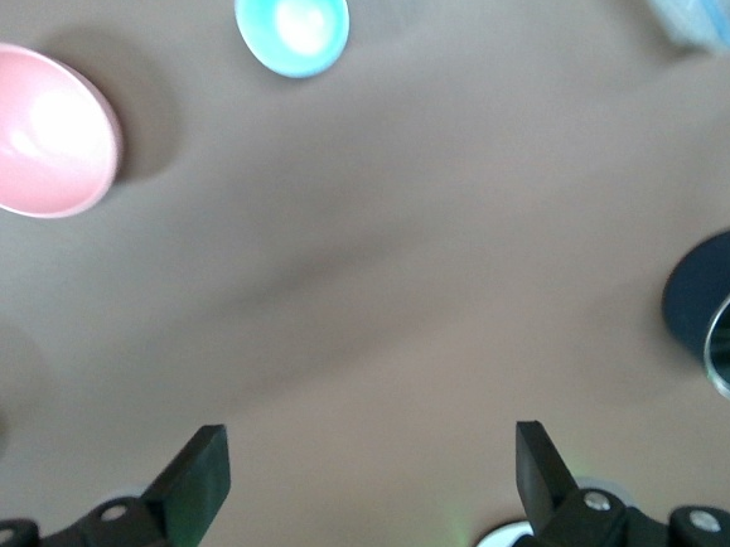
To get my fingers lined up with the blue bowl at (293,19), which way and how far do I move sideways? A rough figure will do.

left: 8 cm

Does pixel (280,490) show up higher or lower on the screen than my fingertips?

lower

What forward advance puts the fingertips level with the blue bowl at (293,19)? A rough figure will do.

27 cm

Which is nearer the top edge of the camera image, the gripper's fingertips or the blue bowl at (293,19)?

the blue bowl at (293,19)

